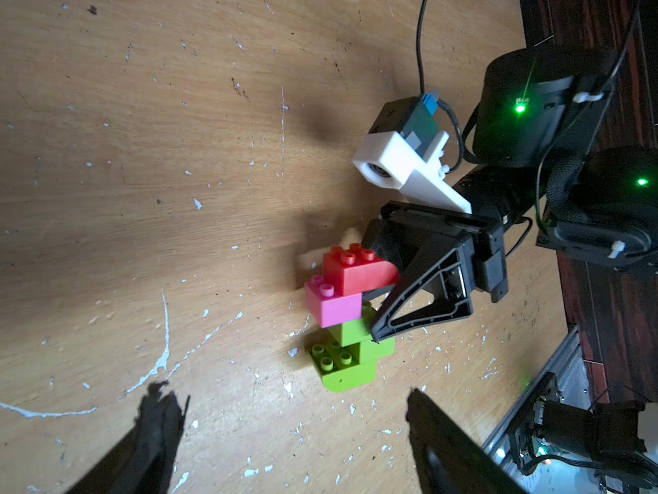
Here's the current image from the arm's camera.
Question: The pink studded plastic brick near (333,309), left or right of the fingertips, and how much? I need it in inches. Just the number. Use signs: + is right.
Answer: 1.3

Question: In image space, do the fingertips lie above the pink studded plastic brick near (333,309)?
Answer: no

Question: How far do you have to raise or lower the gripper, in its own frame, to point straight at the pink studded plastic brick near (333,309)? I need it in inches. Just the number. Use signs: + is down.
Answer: 1.5

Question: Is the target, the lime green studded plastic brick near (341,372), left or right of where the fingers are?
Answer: right

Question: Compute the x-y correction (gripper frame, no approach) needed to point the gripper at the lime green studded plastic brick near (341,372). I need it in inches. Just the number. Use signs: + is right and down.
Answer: [1.6, 3.5]

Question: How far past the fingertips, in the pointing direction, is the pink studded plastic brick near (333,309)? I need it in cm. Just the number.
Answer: 9.8

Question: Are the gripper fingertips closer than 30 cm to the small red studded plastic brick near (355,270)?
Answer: yes

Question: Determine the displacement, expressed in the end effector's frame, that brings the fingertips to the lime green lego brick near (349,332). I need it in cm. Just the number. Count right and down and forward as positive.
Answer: [4.6, 5.8, 9.8]

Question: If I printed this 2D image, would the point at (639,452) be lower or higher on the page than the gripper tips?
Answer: lower

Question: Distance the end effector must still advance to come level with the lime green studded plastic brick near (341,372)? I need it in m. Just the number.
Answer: 0.091

